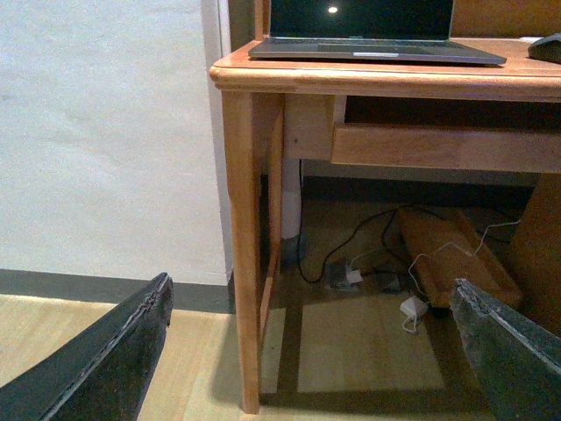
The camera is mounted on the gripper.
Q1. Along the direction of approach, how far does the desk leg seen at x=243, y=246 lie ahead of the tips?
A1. 35.5 cm

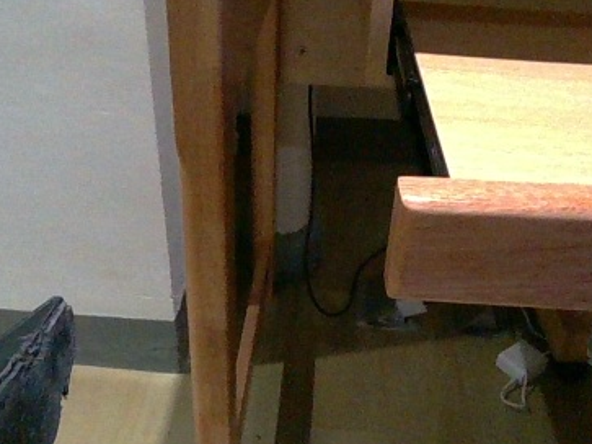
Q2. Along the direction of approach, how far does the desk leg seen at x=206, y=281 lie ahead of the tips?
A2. 35.4 cm

